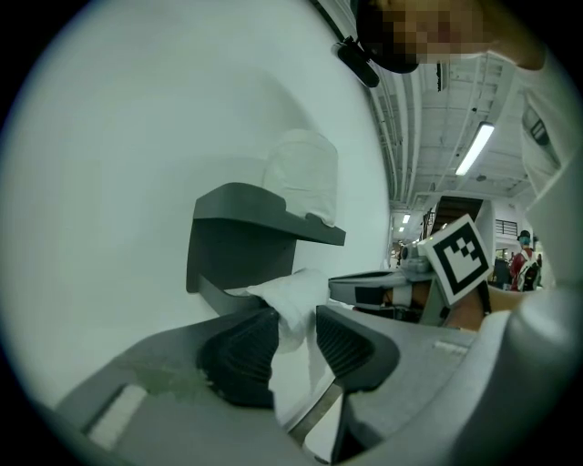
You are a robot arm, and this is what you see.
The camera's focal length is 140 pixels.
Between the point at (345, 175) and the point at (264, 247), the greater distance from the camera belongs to the point at (345, 175).
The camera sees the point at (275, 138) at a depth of 184 mm.
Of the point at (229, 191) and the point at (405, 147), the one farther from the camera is the point at (405, 147).
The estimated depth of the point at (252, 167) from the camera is 163 mm.
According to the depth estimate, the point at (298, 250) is 263 mm from the camera.
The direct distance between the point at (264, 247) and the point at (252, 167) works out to 111 mm.
